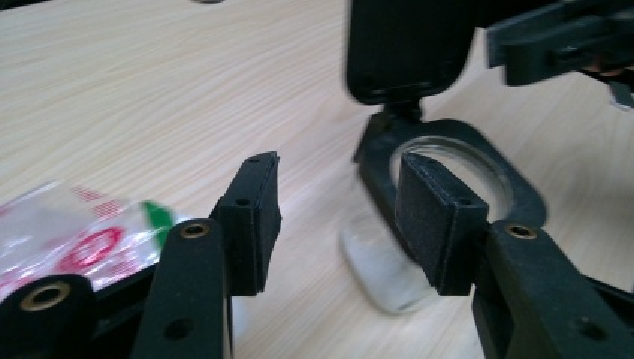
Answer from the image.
Prompt: How far is it from the red-and-white packet at pixel x=81, y=241 over to pixel x=202, y=201?
Response: about 3.4 inches

Prompt: Check which of pixel x=453, y=141 and pixel x=539, y=208 is farther from the camera.
Response: pixel x=453, y=141

Prompt: How far is the red-and-white packet at pixel x=81, y=241 from where the picture was taken?
Response: about 5.9 inches

Prompt: Which is more close to camera, pixel x=205, y=132 or pixel x=420, y=139?
Response: pixel x=420, y=139

Prompt: Which sits further from the lens, pixel x=477, y=267 or pixel x=408, y=94?
Response: pixel x=408, y=94

